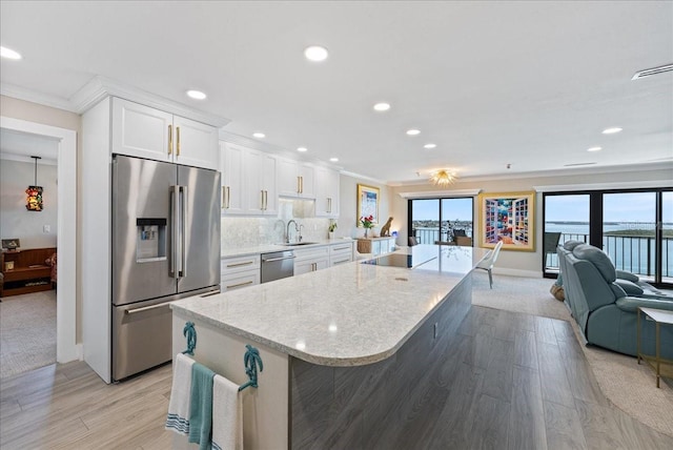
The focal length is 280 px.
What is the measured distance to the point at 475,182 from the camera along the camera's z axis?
24.2 feet

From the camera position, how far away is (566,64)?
6.57 ft

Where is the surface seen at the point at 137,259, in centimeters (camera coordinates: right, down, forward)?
(-172, 29, 244)

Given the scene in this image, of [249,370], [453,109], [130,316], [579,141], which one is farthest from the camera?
[579,141]

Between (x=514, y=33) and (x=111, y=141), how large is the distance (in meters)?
3.01

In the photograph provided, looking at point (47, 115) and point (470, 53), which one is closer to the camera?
point (470, 53)

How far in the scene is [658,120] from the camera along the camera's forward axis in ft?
10.1

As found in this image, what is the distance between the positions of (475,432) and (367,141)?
335 cm

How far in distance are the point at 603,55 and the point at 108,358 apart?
4.32 m

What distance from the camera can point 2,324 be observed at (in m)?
3.60

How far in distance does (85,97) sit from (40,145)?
10.3ft

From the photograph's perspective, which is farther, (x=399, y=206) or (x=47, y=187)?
(x=399, y=206)

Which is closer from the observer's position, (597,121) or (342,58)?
(342,58)

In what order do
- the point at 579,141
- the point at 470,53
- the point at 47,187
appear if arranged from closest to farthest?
the point at 470,53 < the point at 579,141 < the point at 47,187

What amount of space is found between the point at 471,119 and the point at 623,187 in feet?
17.5

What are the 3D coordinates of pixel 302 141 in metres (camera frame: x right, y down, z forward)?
(-0.49, -1.19, 4.04)

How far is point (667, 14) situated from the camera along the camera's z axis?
1498mm

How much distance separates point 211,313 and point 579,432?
7.79 ft

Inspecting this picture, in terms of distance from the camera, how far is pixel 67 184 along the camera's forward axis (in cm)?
266

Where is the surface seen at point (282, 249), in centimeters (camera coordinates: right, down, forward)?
(-77, 35, 402)

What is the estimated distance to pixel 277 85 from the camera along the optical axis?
236 centimetres

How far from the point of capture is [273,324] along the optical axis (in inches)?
46.5

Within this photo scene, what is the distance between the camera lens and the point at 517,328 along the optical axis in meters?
3.55
